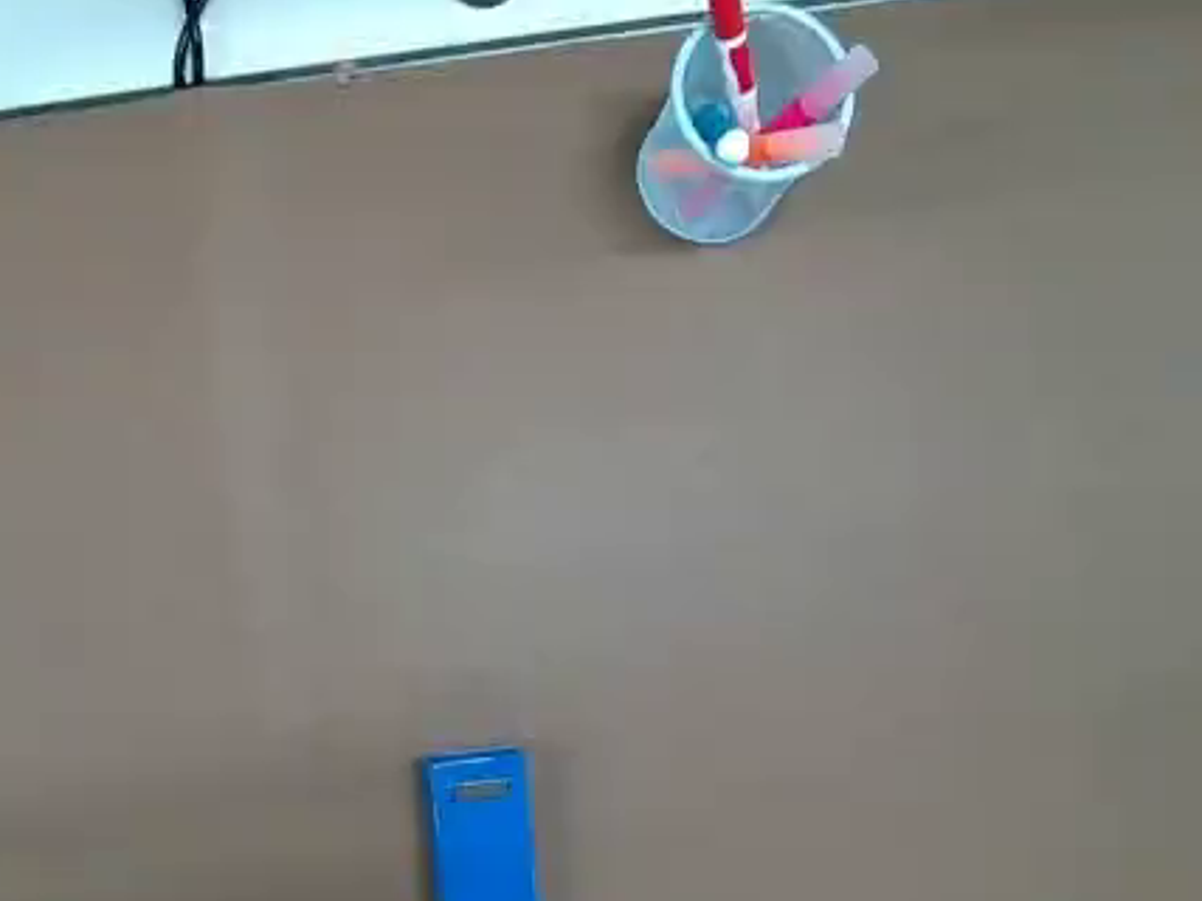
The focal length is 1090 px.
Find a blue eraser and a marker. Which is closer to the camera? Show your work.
Blue eraser: at (479, 801), depth ≈ 56.8 cm
Marker: at (854, 68), depth ≈ 51.3 cm
Depths: 51.3 < 56.8
Closer: marker
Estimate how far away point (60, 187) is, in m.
0.62
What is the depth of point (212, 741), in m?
0.60
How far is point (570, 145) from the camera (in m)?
0.62
